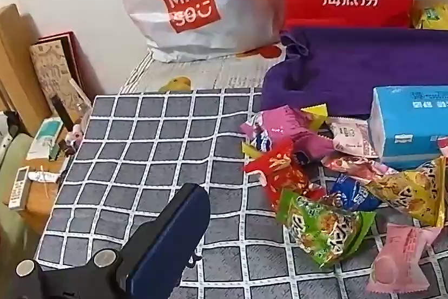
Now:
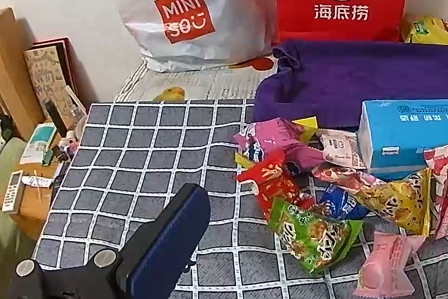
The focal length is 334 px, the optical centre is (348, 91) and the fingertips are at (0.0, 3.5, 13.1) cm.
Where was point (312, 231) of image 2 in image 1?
[322, 224]
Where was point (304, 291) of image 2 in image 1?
[314, 287]
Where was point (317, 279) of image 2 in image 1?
[327, 274]
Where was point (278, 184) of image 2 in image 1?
[286, 174]
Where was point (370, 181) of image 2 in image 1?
[383, 171]
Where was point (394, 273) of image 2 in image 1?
[408, 267]
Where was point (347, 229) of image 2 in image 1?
[358, 221]
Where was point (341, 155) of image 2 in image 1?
[352, 144]
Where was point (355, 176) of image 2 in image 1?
[366, 166]
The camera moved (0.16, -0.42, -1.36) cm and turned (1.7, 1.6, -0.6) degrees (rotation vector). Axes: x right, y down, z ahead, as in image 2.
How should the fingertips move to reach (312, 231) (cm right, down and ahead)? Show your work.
In image 1: (322, 224)
Lens distortion: too large to triangulate
Depth ~ 26.4 cm
Right of the camera ~ -3.1 cm
Down from the camera ~ 11.9 cm
Offset = (right, down, depth) - fingertips = (-3.1, 11.9, 26.4) - (0.0, 3.5, 13.1) = (-3.1, 8.4, 13.3) cm
If I closed now, would that point be between the fingertips? no
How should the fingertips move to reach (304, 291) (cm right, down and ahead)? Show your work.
In image 1: (314, 287)
Lens distortion: too large to triangulate
Depth ~ 24.7 cm
Right of the camera ~ -3.8 cm
Down from the camera ~ 17.1 cm
Offset = (right, down, depth) - fingertips = (-3.8, 17.1, 24.7) - (0.0, 3.5, 13.1) = (-3.8, 13.6, 11.6) cm
If I closed now, would that point be between the fingertips? no
